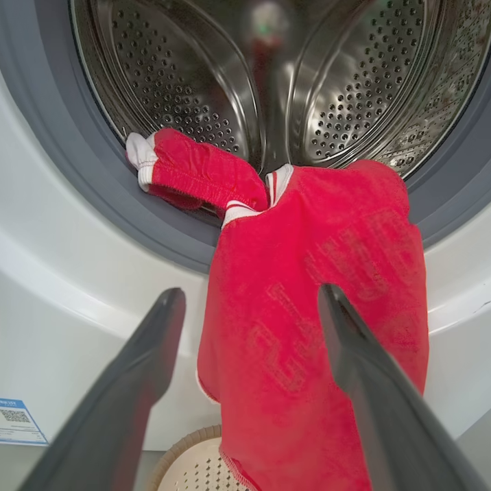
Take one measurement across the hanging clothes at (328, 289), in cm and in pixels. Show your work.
Physical span: about 15.3 cm
Endpoints: (203, 329), (424, 260)
Span in pixels = sqrt((424 - 203)^2 + (329 - 260)^2) = 232 px
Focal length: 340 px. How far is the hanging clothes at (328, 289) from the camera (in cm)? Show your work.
Distance = focal length * physical span / span in pixels = 340 * 15.3 / 232 = 22.4 cm
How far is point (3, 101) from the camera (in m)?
0.171
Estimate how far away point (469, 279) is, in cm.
25.9
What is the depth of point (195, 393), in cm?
31.7
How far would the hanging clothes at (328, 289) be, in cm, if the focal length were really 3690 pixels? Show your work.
Distance = focal length * physical span / span in pixels = 3690 * 15.3 / 232 = 243.3 cm
